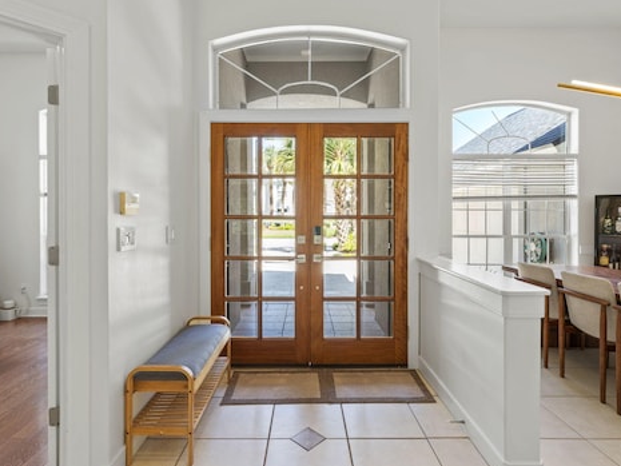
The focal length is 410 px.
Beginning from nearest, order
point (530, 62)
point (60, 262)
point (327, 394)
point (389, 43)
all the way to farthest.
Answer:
point (60, 262)
point (327, 394)
point (389, 43)
point (530, 62)

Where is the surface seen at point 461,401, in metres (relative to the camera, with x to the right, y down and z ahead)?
(0.95, 1.06, 2.61)

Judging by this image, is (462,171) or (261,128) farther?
(462,171)

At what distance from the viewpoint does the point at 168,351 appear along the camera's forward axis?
2521 mm

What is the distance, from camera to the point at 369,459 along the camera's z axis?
2226mm

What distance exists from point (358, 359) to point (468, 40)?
3953mm

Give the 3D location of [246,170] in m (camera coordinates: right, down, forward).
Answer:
(-0.55, -0.54, 3.46)

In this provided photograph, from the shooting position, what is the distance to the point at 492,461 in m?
2.15

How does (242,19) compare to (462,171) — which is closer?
(242,19)

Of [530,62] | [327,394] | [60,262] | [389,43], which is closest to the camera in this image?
[60,262]

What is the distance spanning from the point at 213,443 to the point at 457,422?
1499mm

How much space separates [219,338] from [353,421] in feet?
3.40

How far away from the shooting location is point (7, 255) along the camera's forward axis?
16.7 feet

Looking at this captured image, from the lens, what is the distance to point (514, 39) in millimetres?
4804

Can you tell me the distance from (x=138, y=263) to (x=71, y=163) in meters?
0.71

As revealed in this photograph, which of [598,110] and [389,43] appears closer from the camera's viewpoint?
[389,43]

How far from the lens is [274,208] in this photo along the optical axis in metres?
3.47

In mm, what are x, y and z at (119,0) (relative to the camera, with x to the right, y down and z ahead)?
(-993, -1209, 2052)

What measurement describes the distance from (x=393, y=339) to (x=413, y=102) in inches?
79.6

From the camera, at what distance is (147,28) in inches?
95.7

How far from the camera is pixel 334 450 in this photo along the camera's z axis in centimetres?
231

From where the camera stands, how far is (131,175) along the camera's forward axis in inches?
88.6

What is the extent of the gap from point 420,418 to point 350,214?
1.62 meters
